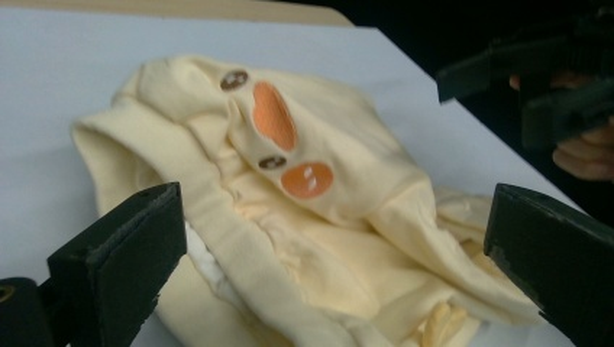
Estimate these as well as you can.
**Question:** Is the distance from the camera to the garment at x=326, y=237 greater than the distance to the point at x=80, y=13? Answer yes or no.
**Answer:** no

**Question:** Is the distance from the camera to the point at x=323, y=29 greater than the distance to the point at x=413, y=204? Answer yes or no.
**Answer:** yes

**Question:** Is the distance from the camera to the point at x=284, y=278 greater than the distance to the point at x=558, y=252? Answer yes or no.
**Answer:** yes

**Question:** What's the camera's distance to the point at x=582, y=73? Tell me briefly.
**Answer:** I'd say 20.2 cm.

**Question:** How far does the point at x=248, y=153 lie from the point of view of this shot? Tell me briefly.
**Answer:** Around 18.1 cm.

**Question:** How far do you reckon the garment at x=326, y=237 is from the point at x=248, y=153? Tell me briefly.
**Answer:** ~7.2 cm

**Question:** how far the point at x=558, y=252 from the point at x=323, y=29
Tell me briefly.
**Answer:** Roughly 46.2 cm.

